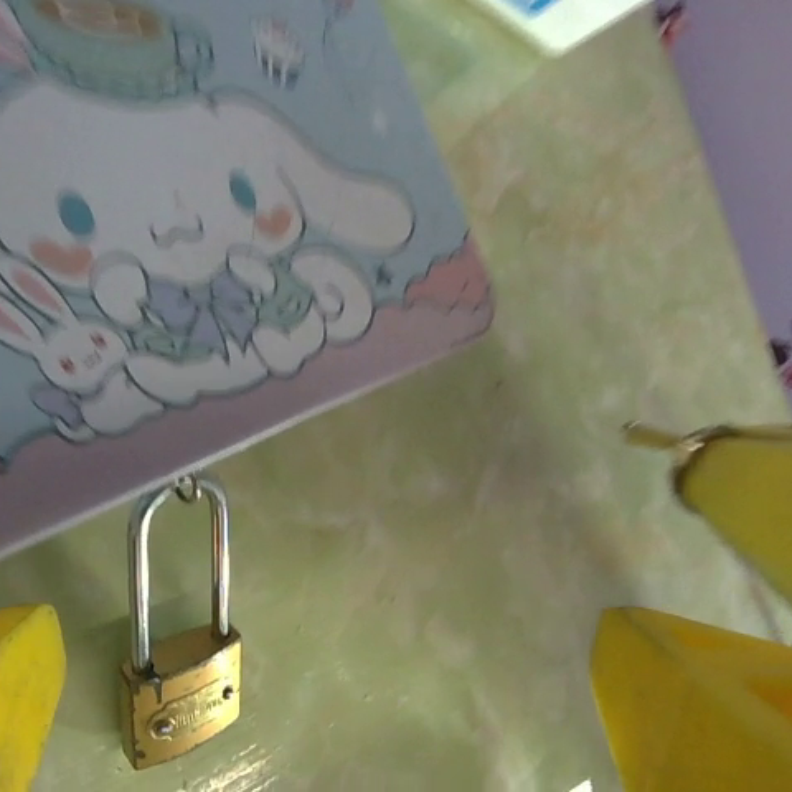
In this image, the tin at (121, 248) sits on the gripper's left.
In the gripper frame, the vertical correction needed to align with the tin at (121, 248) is 4.1 centimeters up.
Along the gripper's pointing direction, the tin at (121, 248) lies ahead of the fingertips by 3.9 centimeters.
